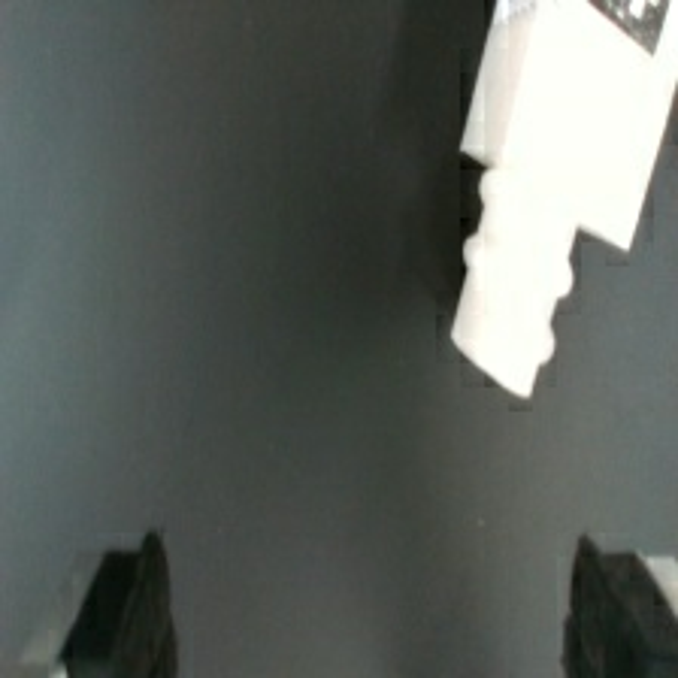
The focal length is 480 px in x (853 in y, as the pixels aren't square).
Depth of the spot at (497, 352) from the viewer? It's 4.3 inches away.
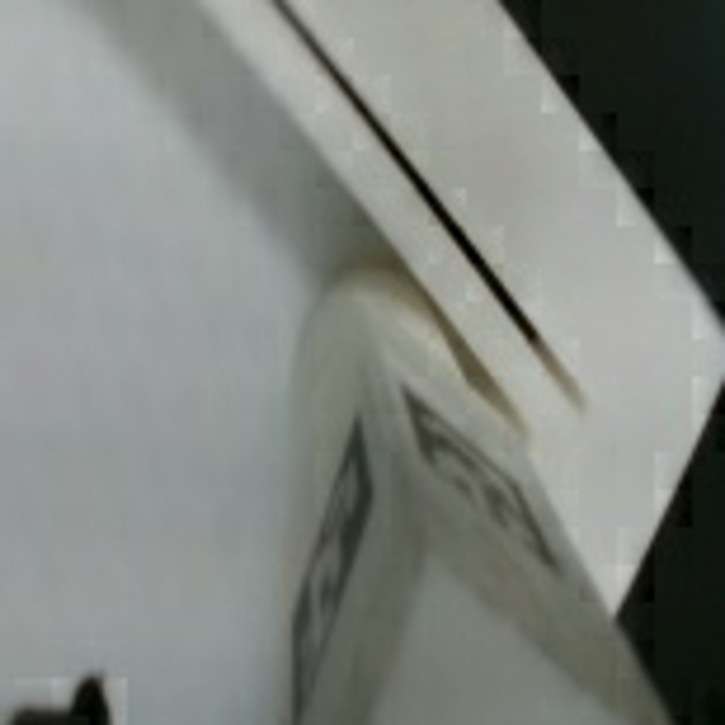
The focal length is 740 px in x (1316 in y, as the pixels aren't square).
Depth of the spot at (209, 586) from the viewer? It's 6.3 inches away.
